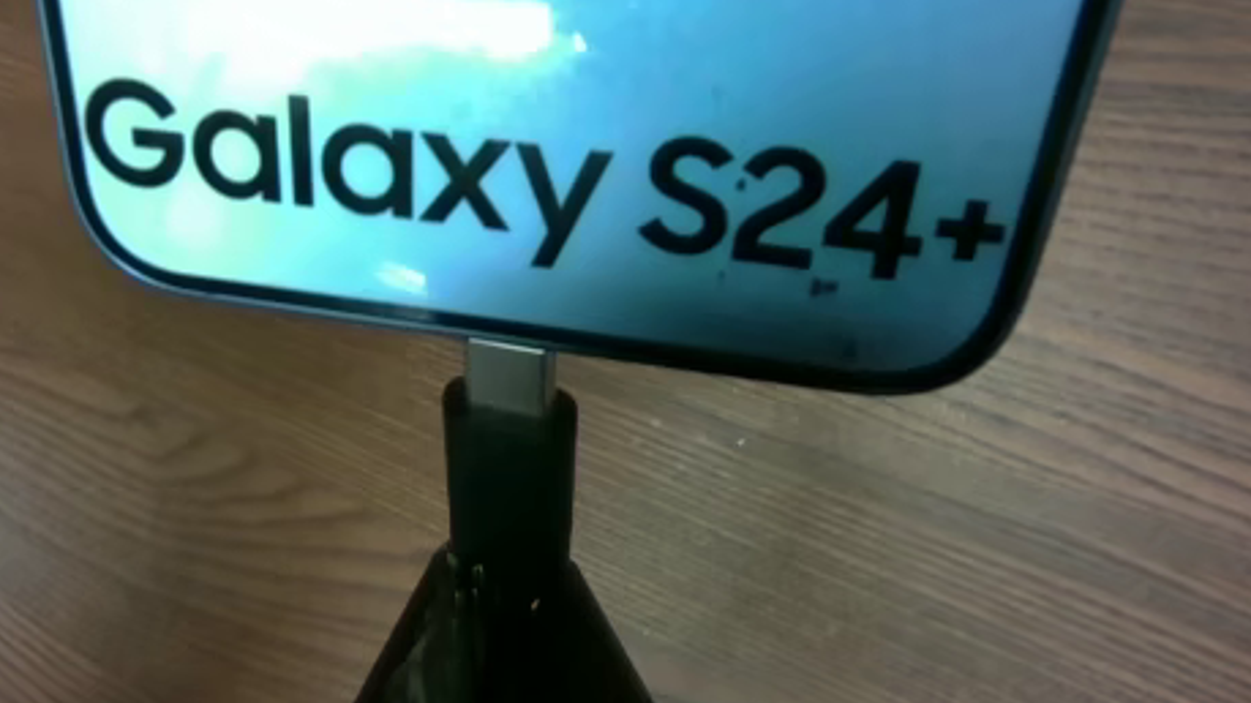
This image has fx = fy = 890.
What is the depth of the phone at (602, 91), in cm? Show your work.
True size ≈ 7.4 cm
Edges: (55, 91), (1091, 91)
Size in the image = 1091 - 55 = 1036 px
Distance = focal length × true size / size in the image = 890 × 7.4 / 1036 = 6.4 cm
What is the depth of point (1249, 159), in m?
0.307
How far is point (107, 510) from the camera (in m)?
0.433
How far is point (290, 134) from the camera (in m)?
0.067
